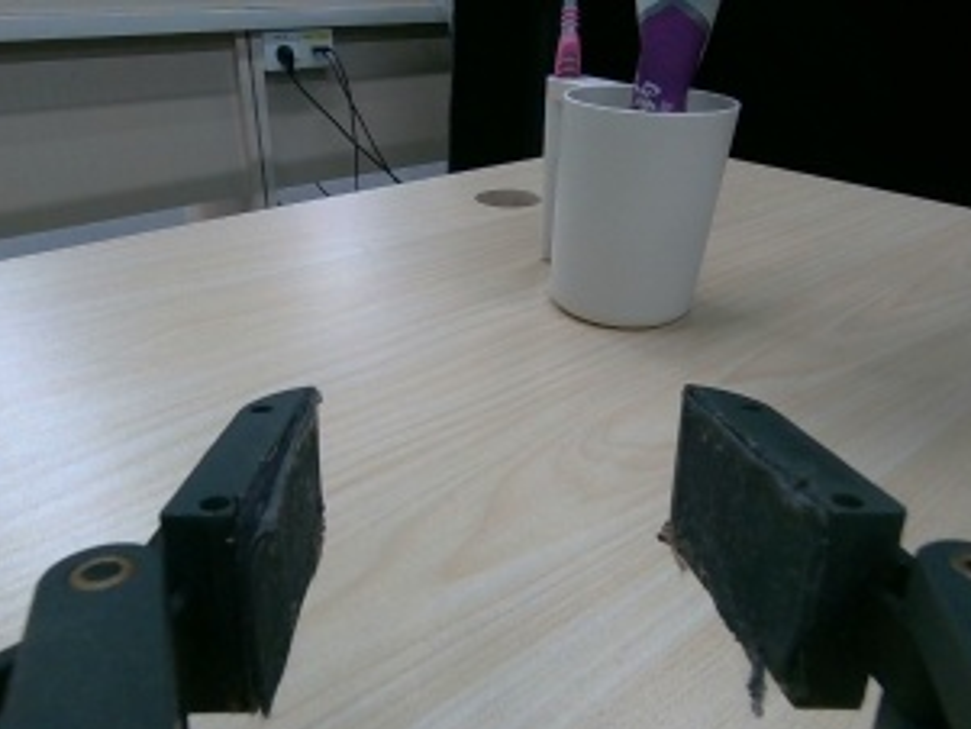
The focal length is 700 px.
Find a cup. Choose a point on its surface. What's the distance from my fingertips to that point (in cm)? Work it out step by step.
Where the fingertips would meet: pixel (505, 434), depth ≈ 11.4 cm
Cup: pixel (643, 159), depth ≈ 28.2 cm
Forward = object depth - fingertip depth = 28.2 - 11.4 = 16.8 cm
Right of the fingertips ≈ 7.0 cm
Down from the fingertips ≈ -9.9 cm
Total distance = √(forward² + right² + down²) = √(16.8² + 7.0² + (-9.9)²) = 20.7 cm
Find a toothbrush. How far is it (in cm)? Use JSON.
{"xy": [572, 49], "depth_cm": 35.1}
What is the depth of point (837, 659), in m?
0.072
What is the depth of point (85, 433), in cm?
25.1
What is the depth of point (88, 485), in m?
0.226
